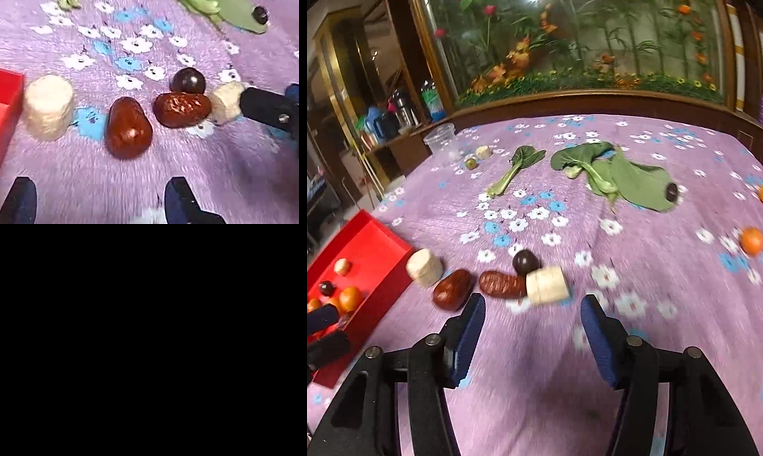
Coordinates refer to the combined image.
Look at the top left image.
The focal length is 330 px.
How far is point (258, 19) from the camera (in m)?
0.38
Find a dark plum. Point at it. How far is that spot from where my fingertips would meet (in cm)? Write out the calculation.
Where the fingertips would meet: pixel (100, 184), depth ≈ 13.1 cm
Dark plum: pixel (188, 80), depth ≈ 25.4 cm
Ahead = object depth - fingertip depth = 25.4 - 13.1 = 12.3 cm
Right of the fingertips ≈ 6.9 cm
Down from the fingertips ≈ -4.9 cm
Straight-line distance = sqrt(ahead^2 + right^2 + down^2) = sqrt(12.3^2 + 6.9^2 + (-4.9)^2) = 14.9 cm
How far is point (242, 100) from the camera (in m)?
0.19
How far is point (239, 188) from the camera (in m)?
0.21
